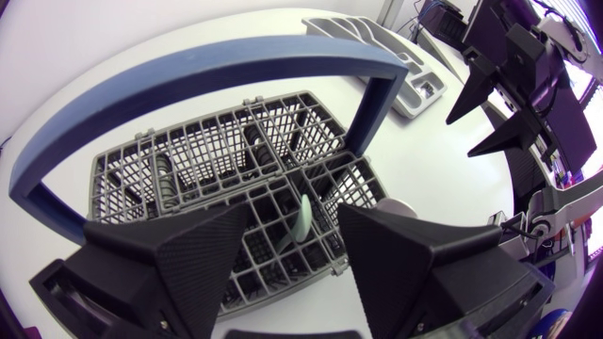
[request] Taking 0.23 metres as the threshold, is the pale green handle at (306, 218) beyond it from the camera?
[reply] No.
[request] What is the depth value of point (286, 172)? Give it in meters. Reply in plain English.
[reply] I'd estimate 0.149 metres.
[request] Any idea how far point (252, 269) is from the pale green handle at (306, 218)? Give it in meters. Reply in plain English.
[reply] Around 0.045 metres.
